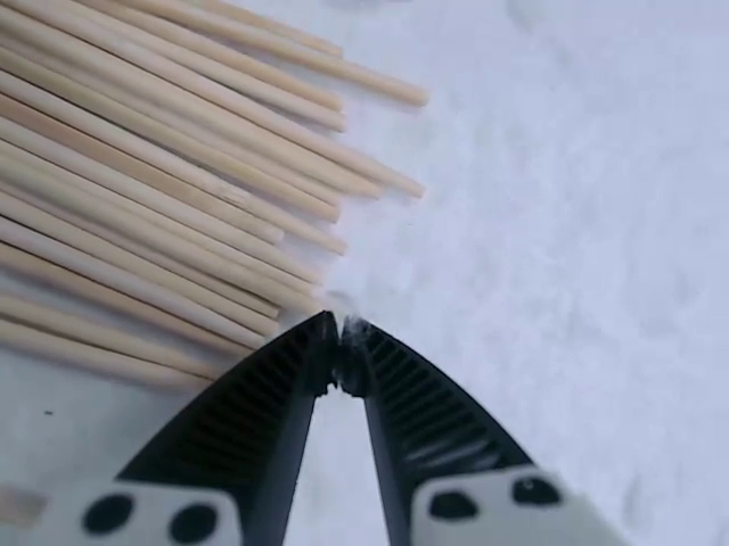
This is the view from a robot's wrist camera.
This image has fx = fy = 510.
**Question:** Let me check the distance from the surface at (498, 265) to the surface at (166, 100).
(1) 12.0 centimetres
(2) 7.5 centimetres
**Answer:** 1

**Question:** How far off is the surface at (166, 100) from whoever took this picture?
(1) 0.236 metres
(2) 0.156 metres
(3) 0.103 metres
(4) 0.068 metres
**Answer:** 2

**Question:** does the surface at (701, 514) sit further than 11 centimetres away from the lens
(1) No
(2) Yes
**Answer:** 2

